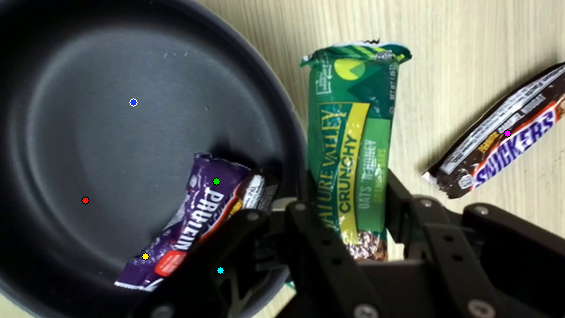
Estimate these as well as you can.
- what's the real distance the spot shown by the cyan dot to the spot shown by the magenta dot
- 248 mm
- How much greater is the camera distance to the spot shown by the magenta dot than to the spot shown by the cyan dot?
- 151 mm
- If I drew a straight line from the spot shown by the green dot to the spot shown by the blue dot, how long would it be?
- 99 mm
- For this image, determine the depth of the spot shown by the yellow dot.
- 256 mm
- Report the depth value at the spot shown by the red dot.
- 296 mm
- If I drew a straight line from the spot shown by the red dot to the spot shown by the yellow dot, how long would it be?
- 91 mm
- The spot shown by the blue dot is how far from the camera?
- 270 mm
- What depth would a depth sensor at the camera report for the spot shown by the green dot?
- 256 mm
